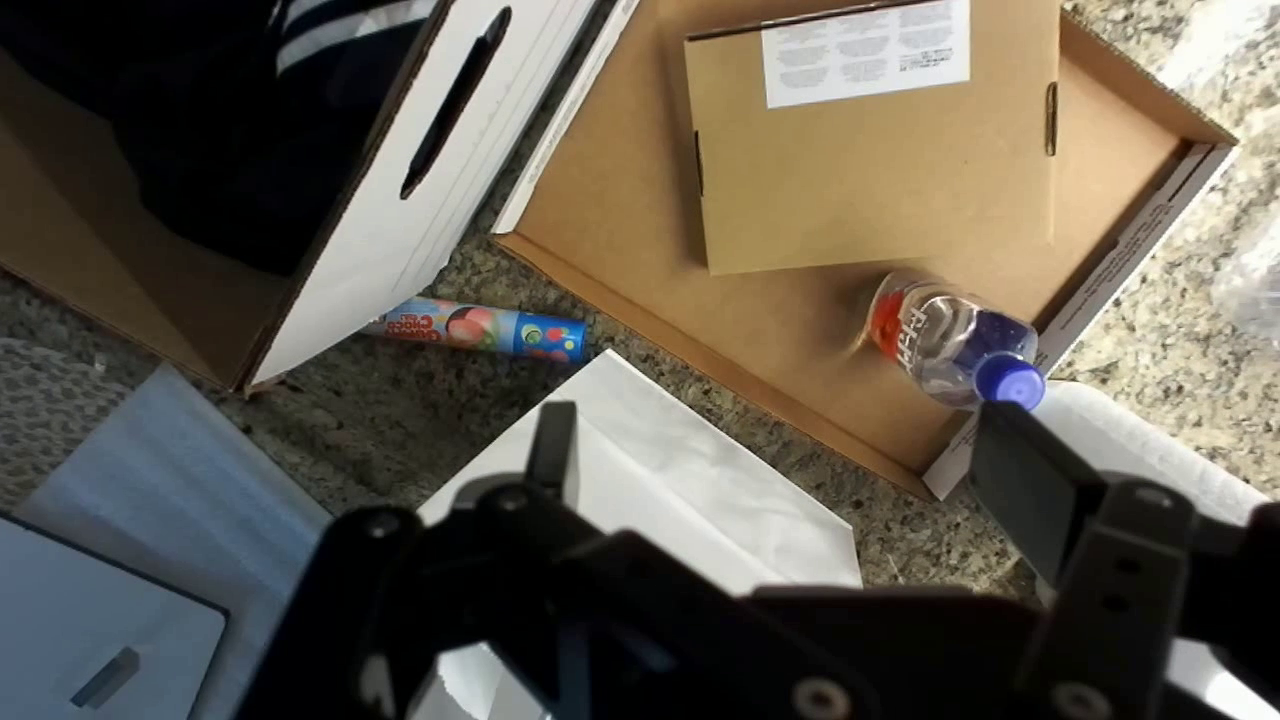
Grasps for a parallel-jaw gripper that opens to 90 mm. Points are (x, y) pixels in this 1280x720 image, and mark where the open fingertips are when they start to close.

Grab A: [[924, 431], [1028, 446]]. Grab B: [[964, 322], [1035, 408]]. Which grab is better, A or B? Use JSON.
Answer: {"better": "B", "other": "misses"}

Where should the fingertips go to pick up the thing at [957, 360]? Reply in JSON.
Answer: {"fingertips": [[1010, 416], [1019, 310]]}

